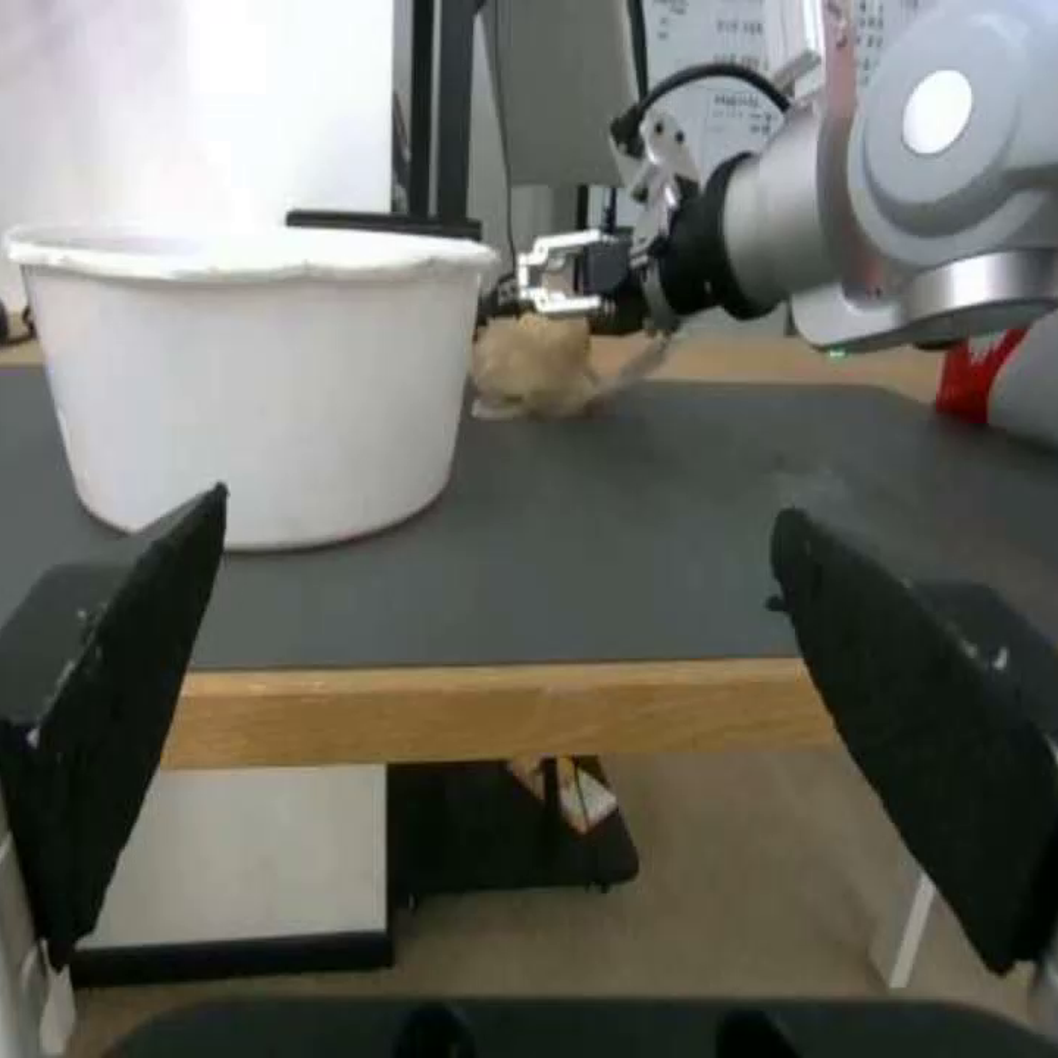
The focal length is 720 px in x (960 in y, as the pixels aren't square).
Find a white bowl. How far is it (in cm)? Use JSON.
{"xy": [282, 365], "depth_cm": 27.7}
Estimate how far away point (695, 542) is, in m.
0.35
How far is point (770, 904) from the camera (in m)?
1.27
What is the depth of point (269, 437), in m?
0.29
